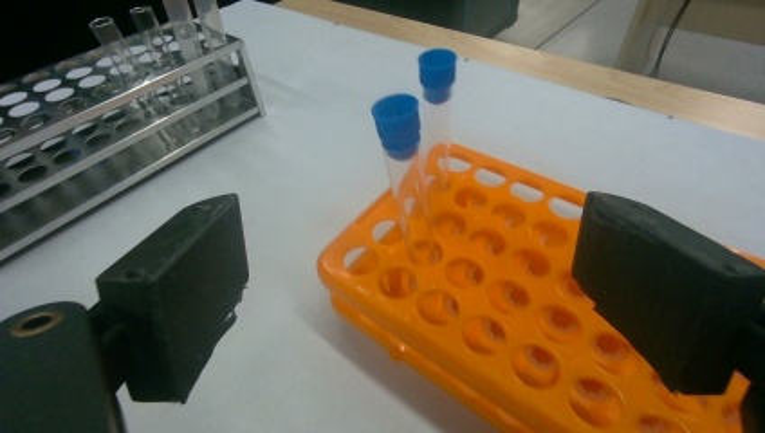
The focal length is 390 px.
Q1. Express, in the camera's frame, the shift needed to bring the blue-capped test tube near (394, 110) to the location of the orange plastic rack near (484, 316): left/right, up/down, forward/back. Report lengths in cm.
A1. 4.0 cm right, 8.0 cm down and 3.1 cm forward.

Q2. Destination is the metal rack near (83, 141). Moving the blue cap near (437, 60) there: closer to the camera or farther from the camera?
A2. Farther.

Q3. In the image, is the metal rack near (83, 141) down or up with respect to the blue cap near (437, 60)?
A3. Down.

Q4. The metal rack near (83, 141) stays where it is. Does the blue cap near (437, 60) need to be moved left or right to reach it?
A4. Left.

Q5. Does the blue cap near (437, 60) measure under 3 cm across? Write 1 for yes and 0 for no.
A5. 1

